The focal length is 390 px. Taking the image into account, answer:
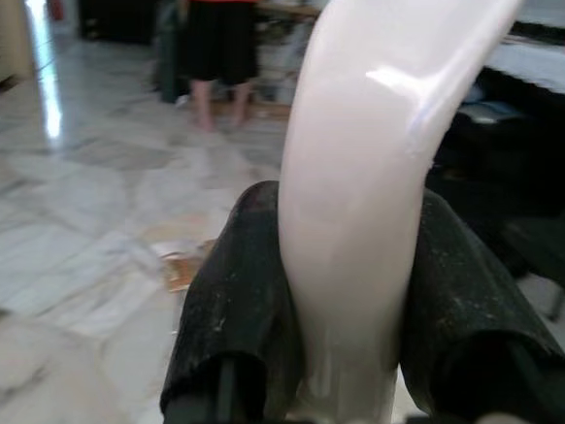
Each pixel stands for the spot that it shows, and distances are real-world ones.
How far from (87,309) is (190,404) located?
3.583ft

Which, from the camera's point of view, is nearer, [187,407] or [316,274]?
[316,274]

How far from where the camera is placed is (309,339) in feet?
0.21

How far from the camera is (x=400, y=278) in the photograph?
0.06 metres

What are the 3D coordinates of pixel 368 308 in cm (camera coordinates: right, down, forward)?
(1.3, 1.5, 6.1)

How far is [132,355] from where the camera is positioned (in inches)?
37.45

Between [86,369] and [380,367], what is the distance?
1014mm

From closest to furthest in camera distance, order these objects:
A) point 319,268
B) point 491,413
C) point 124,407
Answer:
point 319,268 < point 491,413 < point 124,407

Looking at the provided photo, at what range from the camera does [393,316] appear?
2.47 inches

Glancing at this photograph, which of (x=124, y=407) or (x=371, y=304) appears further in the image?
(x=124, y=407)

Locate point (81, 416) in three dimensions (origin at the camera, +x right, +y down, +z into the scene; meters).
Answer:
(-0.420, 0.427, 0.834)

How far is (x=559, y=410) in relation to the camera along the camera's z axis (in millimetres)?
93

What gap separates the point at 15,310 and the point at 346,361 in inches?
46.63

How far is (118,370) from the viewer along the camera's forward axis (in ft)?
3.01

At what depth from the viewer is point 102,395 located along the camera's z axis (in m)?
0.87

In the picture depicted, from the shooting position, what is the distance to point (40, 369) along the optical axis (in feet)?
2.93

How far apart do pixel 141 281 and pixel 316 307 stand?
1189mm

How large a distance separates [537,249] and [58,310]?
1.18 metres

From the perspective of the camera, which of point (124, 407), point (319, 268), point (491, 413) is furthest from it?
point (124, 407)

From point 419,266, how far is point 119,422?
0.96 m

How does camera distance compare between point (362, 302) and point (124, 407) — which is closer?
point (362, 302)

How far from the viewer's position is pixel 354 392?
0.07 m

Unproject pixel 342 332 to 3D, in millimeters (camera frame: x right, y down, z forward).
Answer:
(10, 19, 63)
